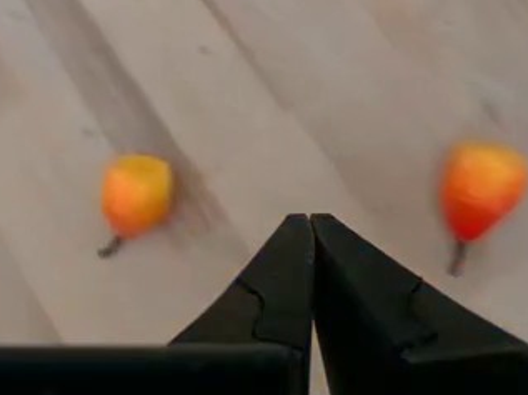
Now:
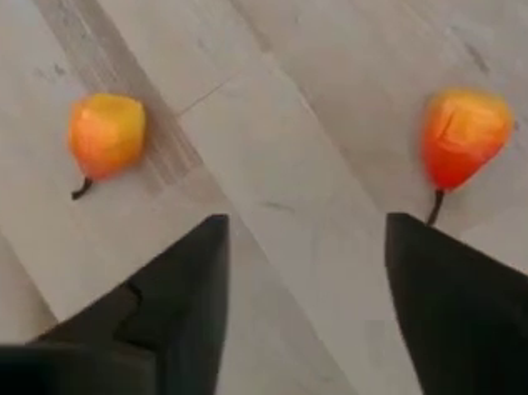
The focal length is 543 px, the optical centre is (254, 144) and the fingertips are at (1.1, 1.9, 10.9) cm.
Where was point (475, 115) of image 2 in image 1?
[493, 169]
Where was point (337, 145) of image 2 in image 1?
[358, 201]
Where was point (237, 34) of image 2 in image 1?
[259, 95]
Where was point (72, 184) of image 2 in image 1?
[98, 242]
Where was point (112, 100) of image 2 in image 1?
[141, 162]
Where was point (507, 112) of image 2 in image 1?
[523, 164]
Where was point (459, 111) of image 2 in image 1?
[477, 164]
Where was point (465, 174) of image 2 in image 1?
[486, 225]
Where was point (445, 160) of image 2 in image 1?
[466, 213]
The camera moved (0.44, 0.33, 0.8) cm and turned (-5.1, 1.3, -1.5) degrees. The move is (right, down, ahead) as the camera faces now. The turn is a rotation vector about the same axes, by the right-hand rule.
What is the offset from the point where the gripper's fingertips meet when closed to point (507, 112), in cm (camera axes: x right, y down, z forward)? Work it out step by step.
Match in image 1: (523, 164)
Lens distortion: small, but the point shifts too little to triangulate reliably
Depth ≈ 17.6 cm
Right of the camera = (x − centre x) × depth / focal length = (507 − 254) × 17.6 / 543 = 8.2 cm
Down from the camera = (y − centre y) × depth / focal length = (112 − 144) × 17.6 / 543 = -1.0 cm
Offset = (right, down, depth) − fingertips = (8.2, -1.0, 17.6) − (1.1, 1.9, 10.9) = (7.1, -2.9, 6.7) cm
Between the fingers? no
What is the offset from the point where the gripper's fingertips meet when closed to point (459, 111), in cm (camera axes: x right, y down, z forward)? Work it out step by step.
Match in image 1: (477, 164)
Lens distortion: small, but the point shifts too little to triangulate reliably
Depth ≈ 17.7 cm
Right of the camera = (x − centre x) × depth / focal length = (459 − 254) × 17.7 / 543 = 6.7 cm
Down from the camera = (y − centre y) × depth / focal length = (111 − 144) × 17.7 / 543 = -1.1 cm
Offset = (right, down, depth) − fingertips = (6.7, -1.1, 17.7) − (1.1, 1.9, 10.9) = (5.6, -3.0, 6.8) cm
Between the fingers? no
